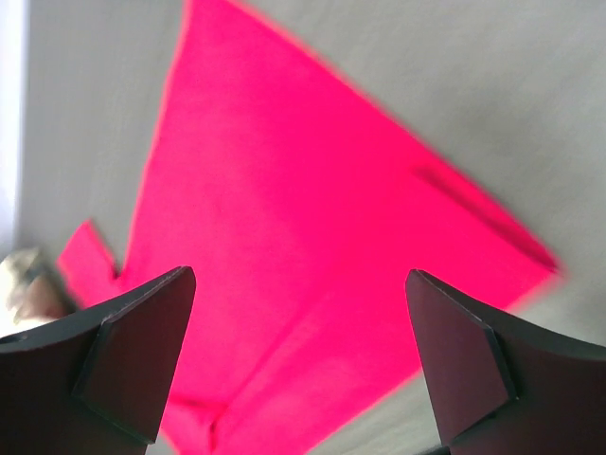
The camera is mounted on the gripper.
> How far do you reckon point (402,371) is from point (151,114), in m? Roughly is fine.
0.36 m.
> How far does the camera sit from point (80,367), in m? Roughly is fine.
0.07 m.
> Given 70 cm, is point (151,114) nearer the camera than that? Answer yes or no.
Yes.
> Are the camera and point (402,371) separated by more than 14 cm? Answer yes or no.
Yes.
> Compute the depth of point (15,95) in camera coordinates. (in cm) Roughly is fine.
56 cm.
